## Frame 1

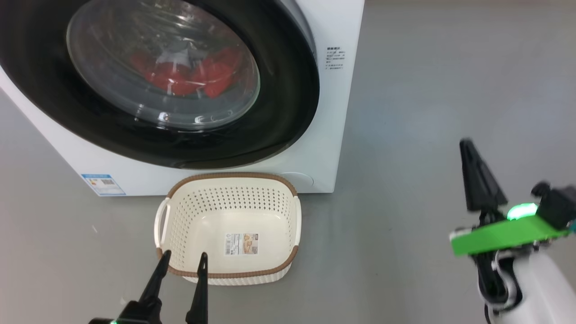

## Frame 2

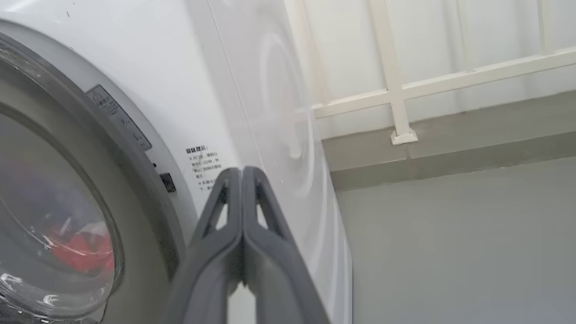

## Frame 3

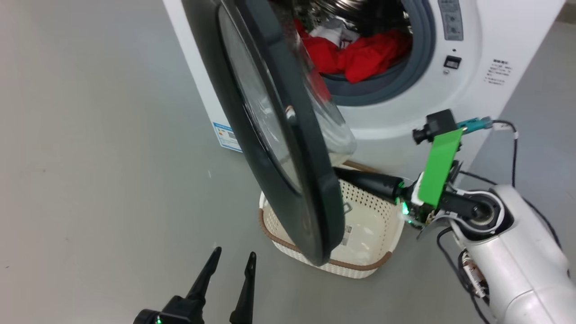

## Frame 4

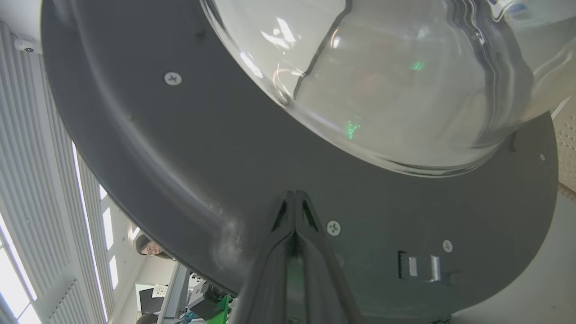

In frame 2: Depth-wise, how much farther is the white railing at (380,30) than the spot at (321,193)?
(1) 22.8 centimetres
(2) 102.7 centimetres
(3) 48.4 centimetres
(3) 48.4 centimetres
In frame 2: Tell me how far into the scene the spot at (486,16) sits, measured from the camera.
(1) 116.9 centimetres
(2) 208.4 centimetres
(1) 116.9 centimetres
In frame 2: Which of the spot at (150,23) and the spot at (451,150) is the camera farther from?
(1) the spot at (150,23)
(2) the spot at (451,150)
(2) the spot at (451,150)
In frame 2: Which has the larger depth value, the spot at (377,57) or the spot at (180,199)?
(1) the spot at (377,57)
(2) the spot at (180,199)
(1) the spot at (377,57)
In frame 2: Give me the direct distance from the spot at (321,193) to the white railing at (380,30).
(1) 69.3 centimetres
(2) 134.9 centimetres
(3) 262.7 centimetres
(1) 69.3 centimetres
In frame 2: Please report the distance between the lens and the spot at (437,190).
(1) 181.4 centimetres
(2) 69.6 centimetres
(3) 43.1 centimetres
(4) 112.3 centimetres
(4) 112.3 centimetres
